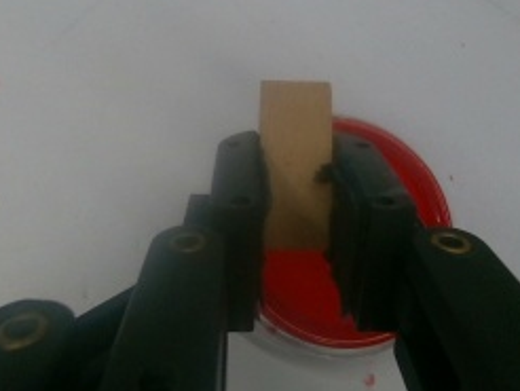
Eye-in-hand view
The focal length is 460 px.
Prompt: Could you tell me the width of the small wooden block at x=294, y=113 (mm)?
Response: 13 millimetres

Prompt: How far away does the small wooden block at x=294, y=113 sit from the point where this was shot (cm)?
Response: 9.7 centimetres

